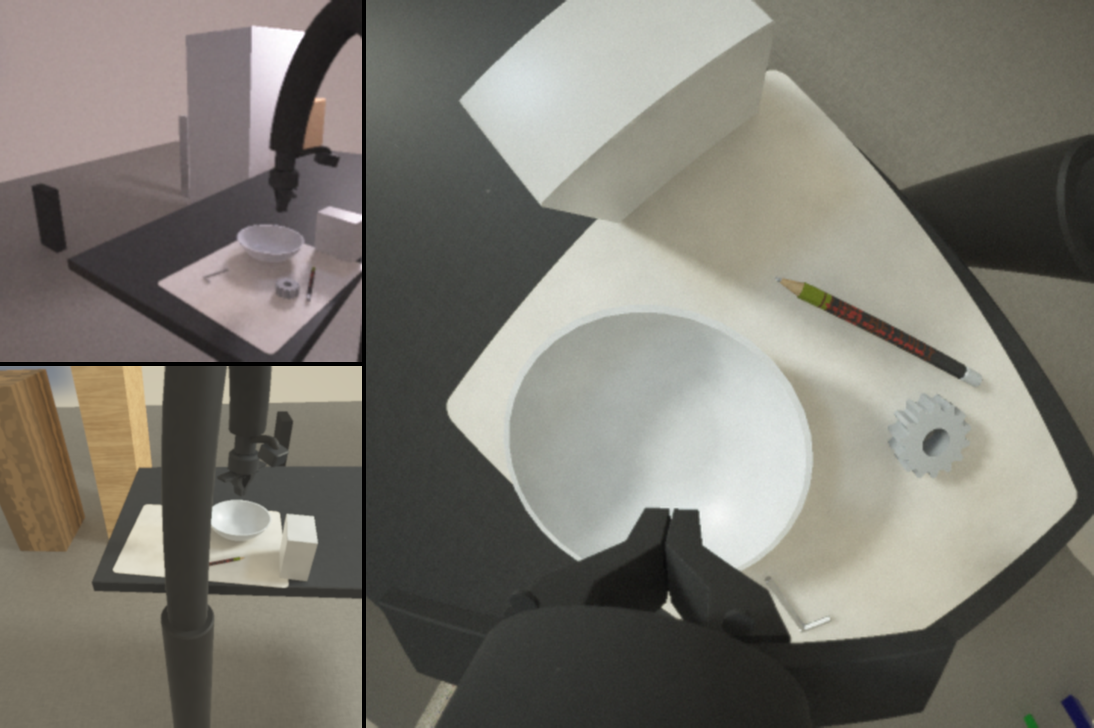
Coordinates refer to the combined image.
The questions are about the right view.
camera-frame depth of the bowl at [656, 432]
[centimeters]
It's roughly 22.4 cm from the lens.
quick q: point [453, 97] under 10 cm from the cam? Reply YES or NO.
NO.
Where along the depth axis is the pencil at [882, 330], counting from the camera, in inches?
It's roughly 8.1 in from the lens.
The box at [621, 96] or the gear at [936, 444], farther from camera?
The gear lies farther out.
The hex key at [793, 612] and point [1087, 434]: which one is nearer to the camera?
The hex key at [793, 612] sits closer.
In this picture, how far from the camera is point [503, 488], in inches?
About 9.4 in from the camera.
